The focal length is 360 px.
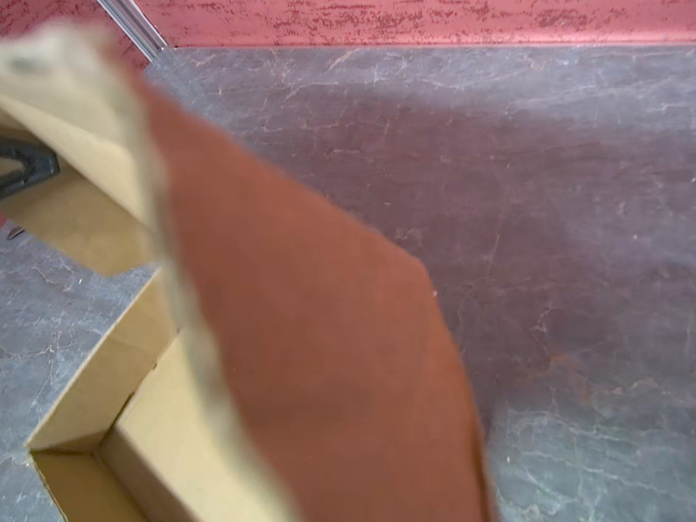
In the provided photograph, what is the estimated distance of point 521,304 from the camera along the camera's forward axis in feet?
0.824

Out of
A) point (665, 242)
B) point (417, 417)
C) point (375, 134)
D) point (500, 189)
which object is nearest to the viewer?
point (417, 417)

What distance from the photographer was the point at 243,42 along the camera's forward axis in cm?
62.6

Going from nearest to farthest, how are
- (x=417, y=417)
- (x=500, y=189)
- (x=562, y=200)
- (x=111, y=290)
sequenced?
(x=417, y=417)
(x=562, y=200)
(x=500, y=189)
(x=111, y=290)

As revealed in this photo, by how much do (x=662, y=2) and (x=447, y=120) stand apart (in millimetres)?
216

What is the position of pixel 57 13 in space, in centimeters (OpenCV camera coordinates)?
(-47.4, -38.3, 62.9)

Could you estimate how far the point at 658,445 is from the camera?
0.191m

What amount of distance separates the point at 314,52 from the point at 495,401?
47.4 cm

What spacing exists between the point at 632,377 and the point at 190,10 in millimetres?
758

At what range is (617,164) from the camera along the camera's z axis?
10.41 inches

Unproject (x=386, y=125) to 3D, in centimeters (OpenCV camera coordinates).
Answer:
(4.4, -13.9, 38.6)

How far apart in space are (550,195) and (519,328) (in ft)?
0.356

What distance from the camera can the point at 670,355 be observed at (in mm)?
204

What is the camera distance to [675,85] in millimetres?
272

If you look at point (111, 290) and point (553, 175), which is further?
point (111, 290)

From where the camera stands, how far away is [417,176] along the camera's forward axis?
339mm

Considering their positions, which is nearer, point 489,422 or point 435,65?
point 489,422

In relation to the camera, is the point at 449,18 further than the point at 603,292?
Yes

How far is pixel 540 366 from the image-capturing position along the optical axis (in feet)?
0.758

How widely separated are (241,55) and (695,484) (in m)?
0.676

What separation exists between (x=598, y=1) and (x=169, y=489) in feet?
1.684

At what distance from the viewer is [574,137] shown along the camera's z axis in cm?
29.0

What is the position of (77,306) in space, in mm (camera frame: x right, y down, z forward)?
(-297, 46, 444)
